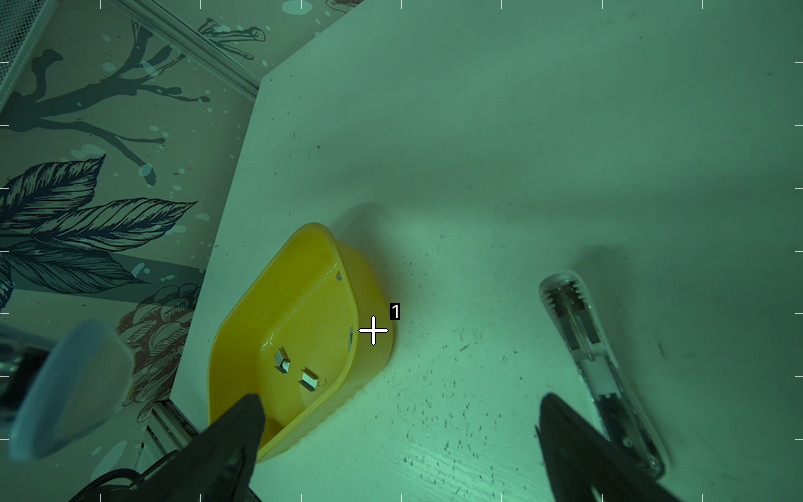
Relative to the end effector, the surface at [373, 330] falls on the left.
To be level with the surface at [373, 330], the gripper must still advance 11.8 centimeters.
